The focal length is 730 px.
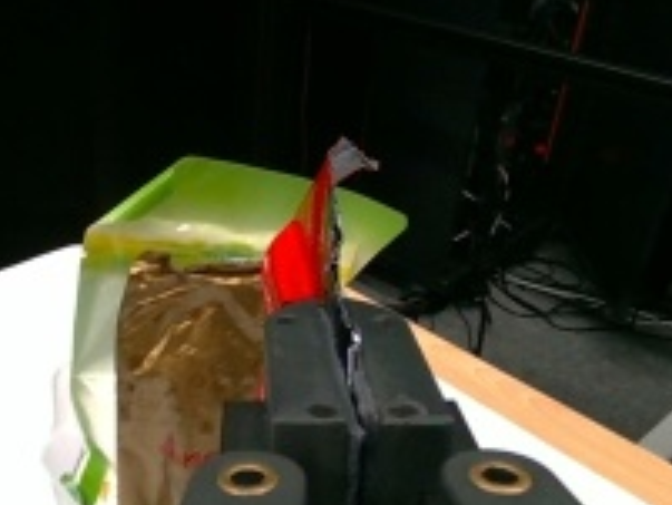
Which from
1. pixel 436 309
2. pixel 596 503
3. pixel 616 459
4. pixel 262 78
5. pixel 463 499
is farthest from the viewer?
pixel 436 309

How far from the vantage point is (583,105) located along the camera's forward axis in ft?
6.62

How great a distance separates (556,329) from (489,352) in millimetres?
229

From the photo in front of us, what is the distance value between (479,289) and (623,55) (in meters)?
0.64

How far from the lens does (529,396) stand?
56.0 cm

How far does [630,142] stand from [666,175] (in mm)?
182

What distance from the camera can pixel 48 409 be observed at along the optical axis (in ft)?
1.49

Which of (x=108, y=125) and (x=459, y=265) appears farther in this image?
(x=459, y=265)

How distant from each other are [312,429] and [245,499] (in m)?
0.01

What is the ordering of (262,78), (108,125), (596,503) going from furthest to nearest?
(262,78), (108,125), (596,503)

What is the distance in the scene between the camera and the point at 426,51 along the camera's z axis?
1657 millimetres

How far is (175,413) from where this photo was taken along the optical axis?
0.932 feet

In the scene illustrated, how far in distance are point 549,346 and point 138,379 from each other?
1.63 meters

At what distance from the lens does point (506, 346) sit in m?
1.77

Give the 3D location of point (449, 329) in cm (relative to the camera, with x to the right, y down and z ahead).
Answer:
(27.6, 19.2, 181.9)

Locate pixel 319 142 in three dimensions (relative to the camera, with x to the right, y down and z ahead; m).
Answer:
(-0.043, -0.251, 1.698)

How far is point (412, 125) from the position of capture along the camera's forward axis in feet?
5.68

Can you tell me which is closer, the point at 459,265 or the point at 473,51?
the point at 473,51

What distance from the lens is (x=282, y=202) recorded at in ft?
1.14

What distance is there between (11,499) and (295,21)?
125.7 centimetres

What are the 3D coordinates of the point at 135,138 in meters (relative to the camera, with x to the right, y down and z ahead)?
(-0.400, -0.224, 1.432)

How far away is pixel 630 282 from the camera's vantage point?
179.1cm

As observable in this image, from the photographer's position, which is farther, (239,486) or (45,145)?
(45,145)
